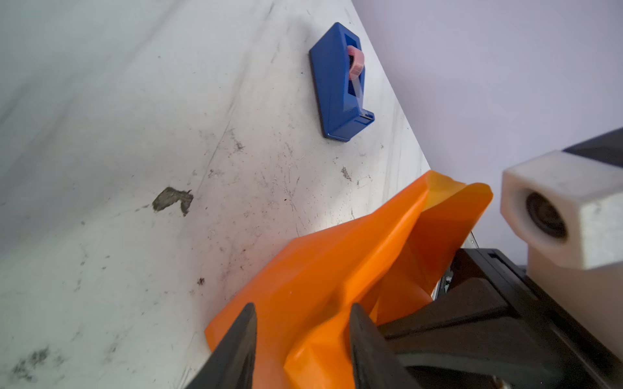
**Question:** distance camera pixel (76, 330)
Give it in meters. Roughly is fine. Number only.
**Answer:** 0.15

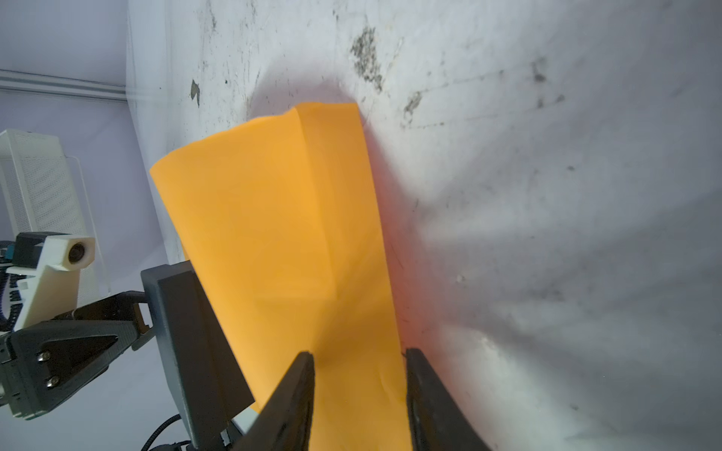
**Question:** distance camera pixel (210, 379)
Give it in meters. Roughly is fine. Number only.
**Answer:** 0.21

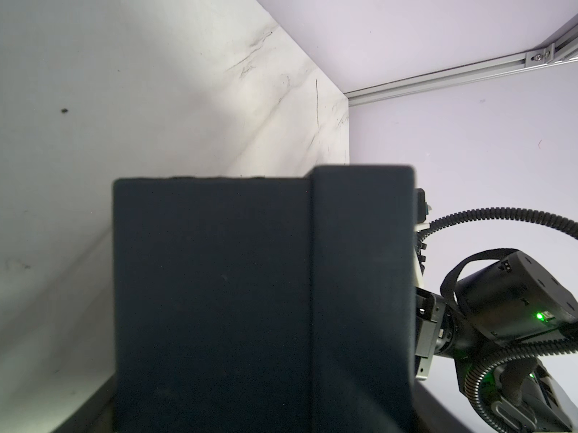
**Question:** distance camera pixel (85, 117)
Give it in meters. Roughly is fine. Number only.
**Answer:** 0.10

